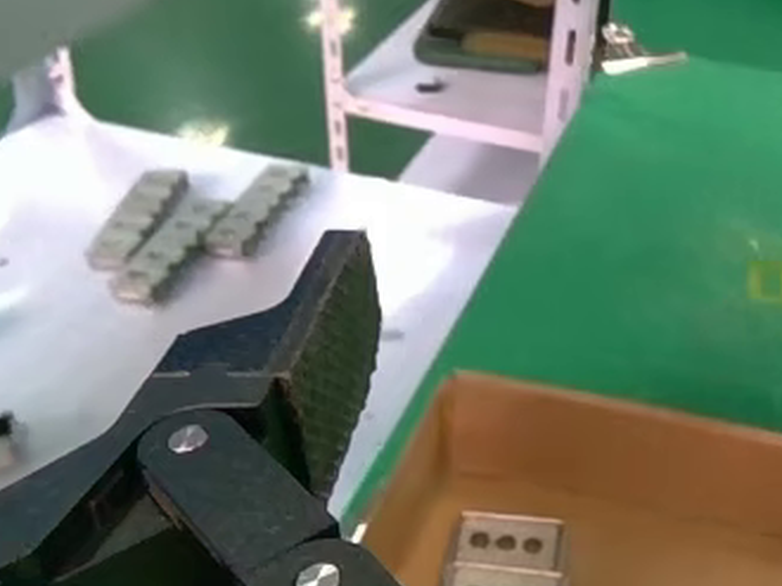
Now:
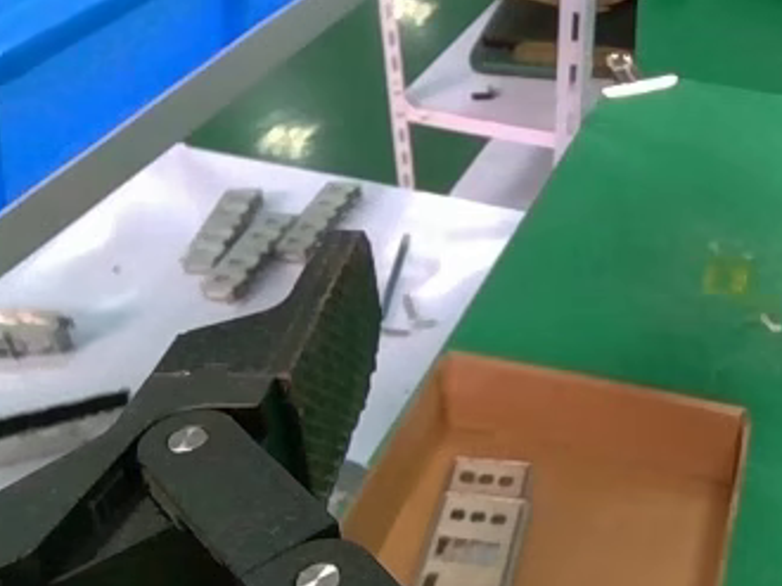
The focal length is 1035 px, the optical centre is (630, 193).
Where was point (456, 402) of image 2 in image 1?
[462, 438]
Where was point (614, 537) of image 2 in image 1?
out of view
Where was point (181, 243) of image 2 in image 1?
[86, 232]
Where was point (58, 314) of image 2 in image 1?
out of view
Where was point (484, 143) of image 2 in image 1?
[426, 140]
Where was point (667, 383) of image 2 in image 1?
[722, 412]
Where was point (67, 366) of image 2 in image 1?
out of view
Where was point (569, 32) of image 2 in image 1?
out of view
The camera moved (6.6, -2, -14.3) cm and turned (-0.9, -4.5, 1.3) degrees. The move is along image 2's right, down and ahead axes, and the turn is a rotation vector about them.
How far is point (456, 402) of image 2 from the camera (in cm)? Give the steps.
Match in image 1: (462, 438)
Lens distortion: small
With the camera's turn undone = (462, 438) rotated by (0.9, 4.5, -1.3) degrees = (550, 421)
Shift in x = 550 - 456 = 94 px
Pixels from centre = 550 - 630 = -80 px
Depth = (focal length * move right - pixels from centre * move ahead) / shift = (1035 * 6.6 - (-80) * (-14.3)) / 94 = (6831 - 1144) / 94 = 5687 / 94 = 60.5 cm
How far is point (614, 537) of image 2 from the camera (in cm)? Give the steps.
Match in image 1: out of view, so can't triangulate
Depth ≈ 55.2 cm
